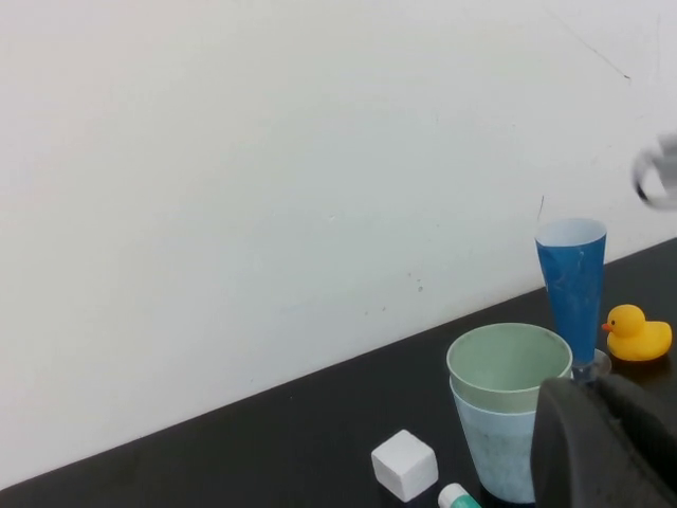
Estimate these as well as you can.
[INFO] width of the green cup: 7.7 cm
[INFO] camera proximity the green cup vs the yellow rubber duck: the green cup
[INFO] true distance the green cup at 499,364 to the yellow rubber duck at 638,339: 18.2 cm
